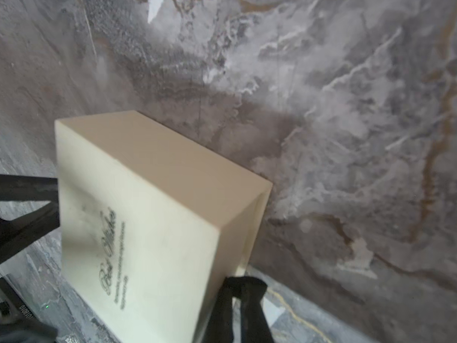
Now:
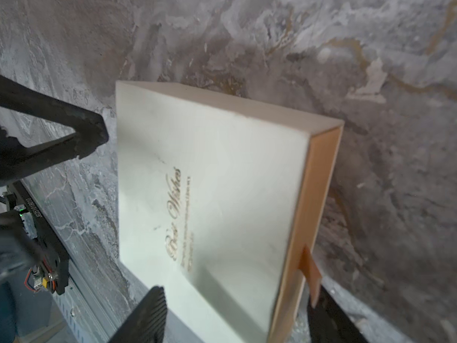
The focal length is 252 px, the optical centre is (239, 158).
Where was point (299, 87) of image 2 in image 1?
[287, 249]
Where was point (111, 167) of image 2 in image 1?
hidden
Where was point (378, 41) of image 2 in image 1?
[358, 222]
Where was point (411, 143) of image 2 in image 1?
[410, 320]
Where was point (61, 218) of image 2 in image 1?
[60, 329]
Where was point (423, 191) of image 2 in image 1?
out of view
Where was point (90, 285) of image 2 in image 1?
out of view
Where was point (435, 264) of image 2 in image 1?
out of view
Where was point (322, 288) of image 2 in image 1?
on the gripper
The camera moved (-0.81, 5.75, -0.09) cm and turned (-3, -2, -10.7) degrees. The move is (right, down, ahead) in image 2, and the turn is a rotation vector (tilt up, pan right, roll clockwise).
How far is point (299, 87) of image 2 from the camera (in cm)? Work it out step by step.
Match in image 1: (287, 249)
Lens distortion: small, but non-square pixels can throw off triangulation
Estimated depth ≈ 10.0 cm
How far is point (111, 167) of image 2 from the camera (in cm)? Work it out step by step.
Match in image 1: hidden, so can't triangulate
Estimated depth ≈ 20.0 cm
